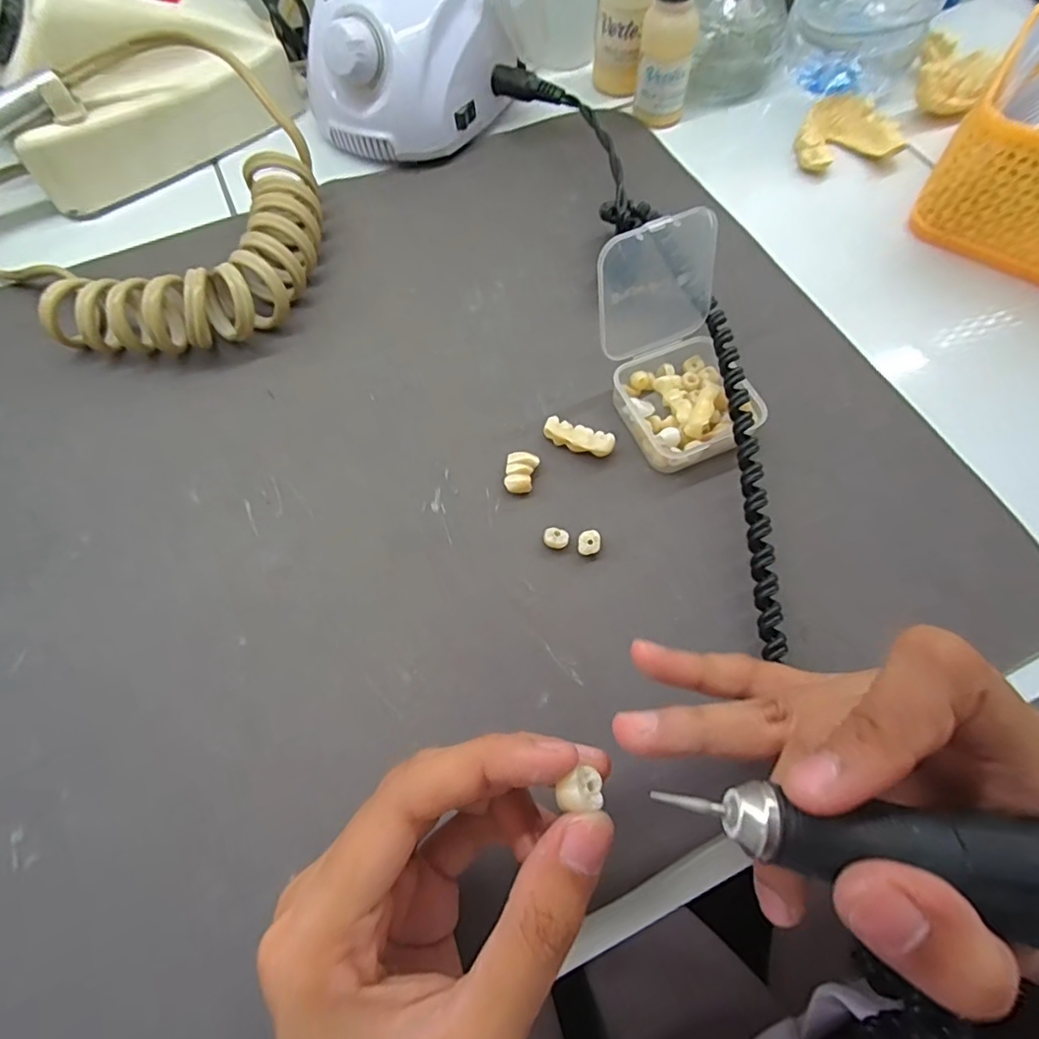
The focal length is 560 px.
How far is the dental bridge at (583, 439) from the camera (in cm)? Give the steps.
Opposite edges: (543, 427), (613, 449)
Physical size ≈ 3.4 cm
Size in pixels = √((613 - 543)² + (449 - 427)²) = 73 px
Distance from the camera = focal length · physical size / size in pixels = 560 · 3.4 / 73 = 26.1 cm
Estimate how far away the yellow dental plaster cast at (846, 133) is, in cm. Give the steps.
Opposite edges: (793, 142), (905, 142)
Physical size ≈ 6.9 cm
Size in pixels = 905 - 793 = 112 px
Distance from the camera = focal length · physical size / size in pixels = 560 · 6.9 / 112 = 34.5 cm
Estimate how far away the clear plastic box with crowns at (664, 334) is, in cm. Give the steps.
Opposite edges: (654, 220), (673, 473)
Physical size ≈ 11.1 cm
Size in pixels = √((673 - 654)² + (473 - 220)²) = 254 px
Distance from the camera = focal length · physical size / size in pixels = 560 · 11.1 / 254 = 24.5 cm
